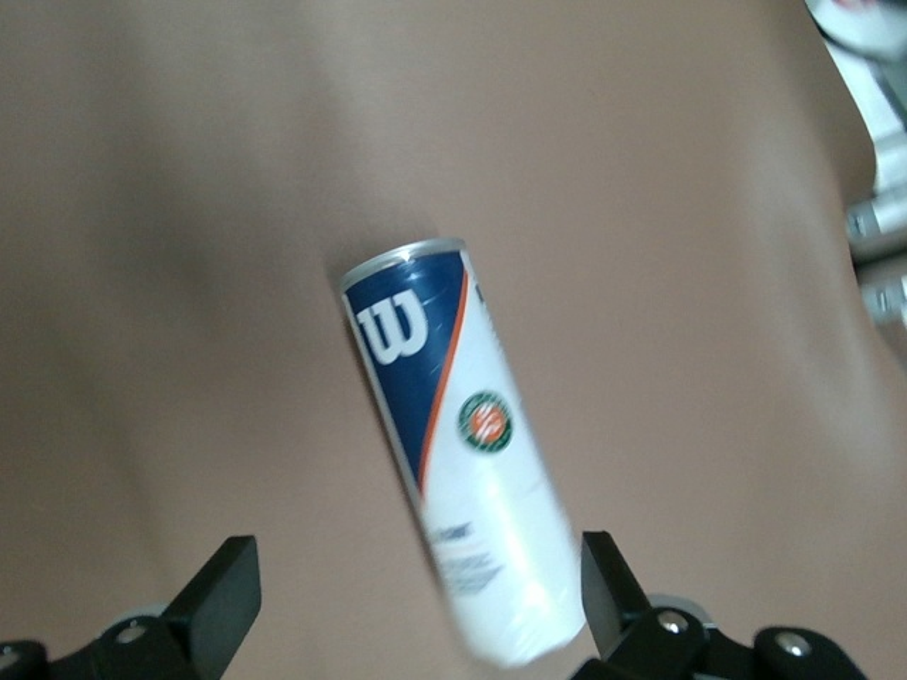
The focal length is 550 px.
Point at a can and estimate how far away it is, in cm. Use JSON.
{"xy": [505, 548], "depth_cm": 26.3}
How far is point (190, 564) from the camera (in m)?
0.282
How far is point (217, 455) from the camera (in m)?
0.287
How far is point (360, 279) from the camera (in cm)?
26.2
